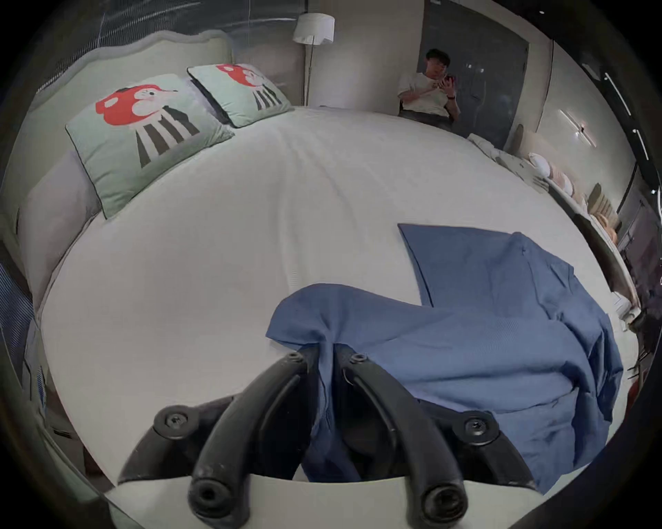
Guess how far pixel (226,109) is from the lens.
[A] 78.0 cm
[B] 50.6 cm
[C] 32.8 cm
[B] 50.6 cm
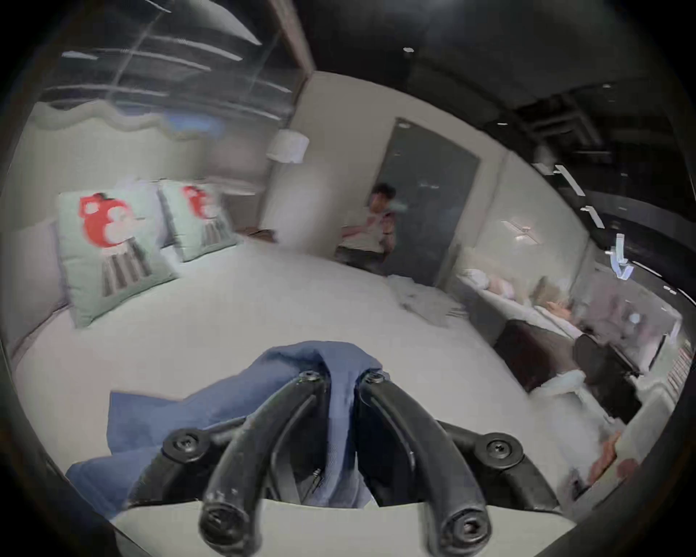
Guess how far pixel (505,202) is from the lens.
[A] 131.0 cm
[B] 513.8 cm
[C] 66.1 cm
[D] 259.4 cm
[D] 259.4 cm
